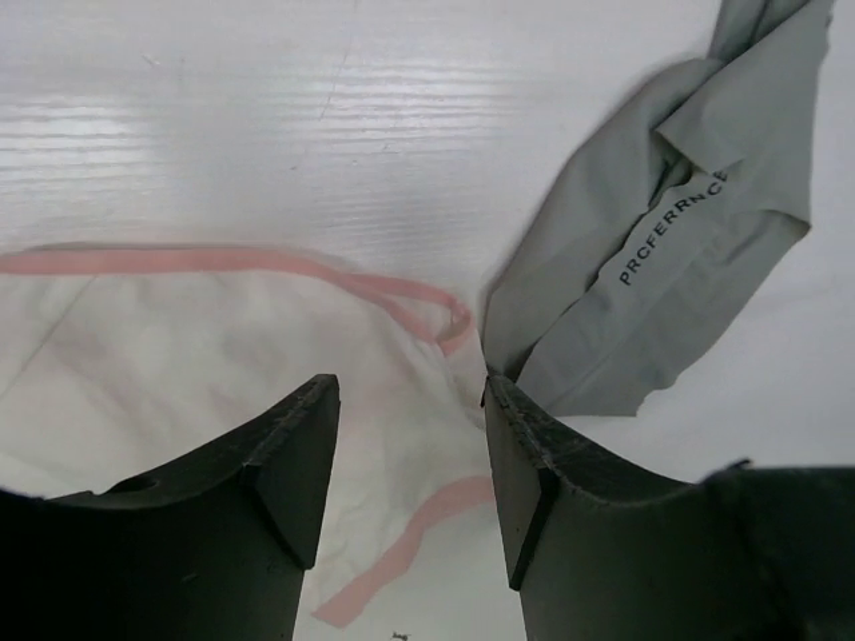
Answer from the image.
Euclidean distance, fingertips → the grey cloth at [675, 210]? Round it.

About 20 centimeters.

